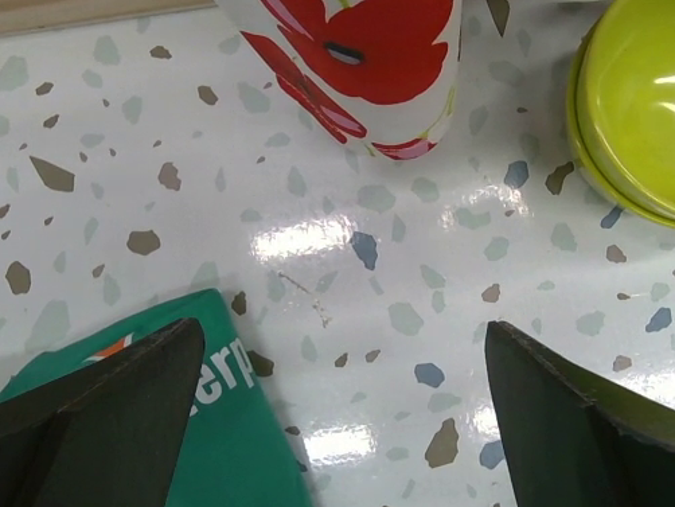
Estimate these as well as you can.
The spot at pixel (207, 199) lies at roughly 293 millimeters from the camera.
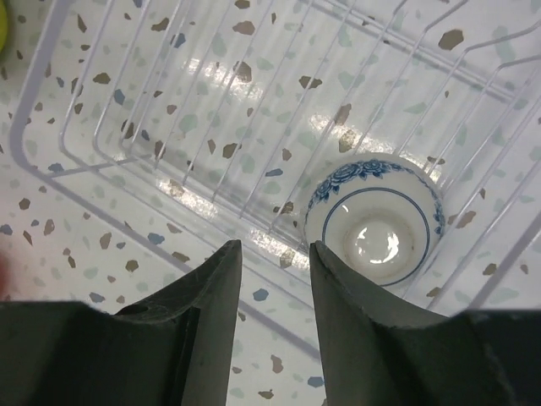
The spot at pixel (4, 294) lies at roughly 389 millimeters from the camera.
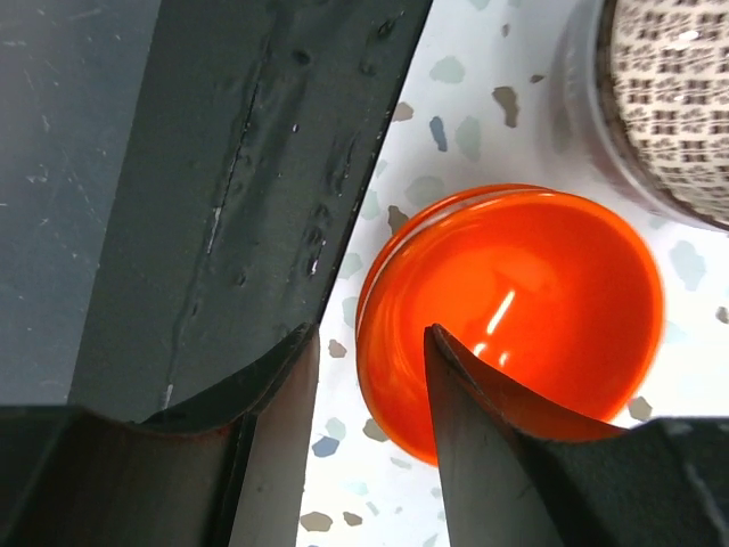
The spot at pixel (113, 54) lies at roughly 198 millimeters from the camera.
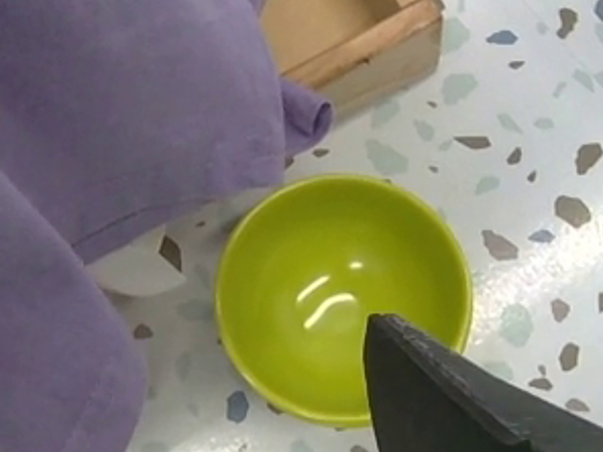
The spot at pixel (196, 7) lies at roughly 197 millimeters from the camera.
